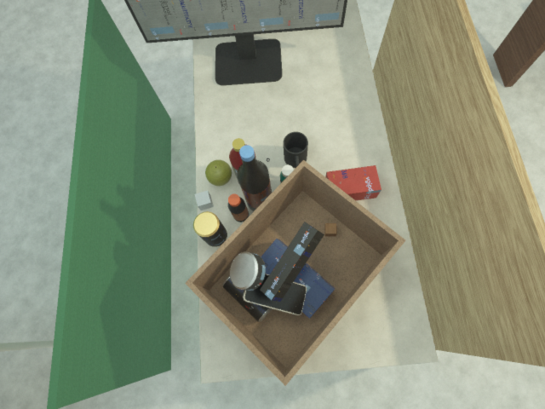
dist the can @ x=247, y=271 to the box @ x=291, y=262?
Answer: 101 mm
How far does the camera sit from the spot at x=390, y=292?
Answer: 924 mm
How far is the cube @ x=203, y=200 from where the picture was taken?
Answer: 996 mm
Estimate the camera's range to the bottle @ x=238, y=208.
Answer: 914 mm
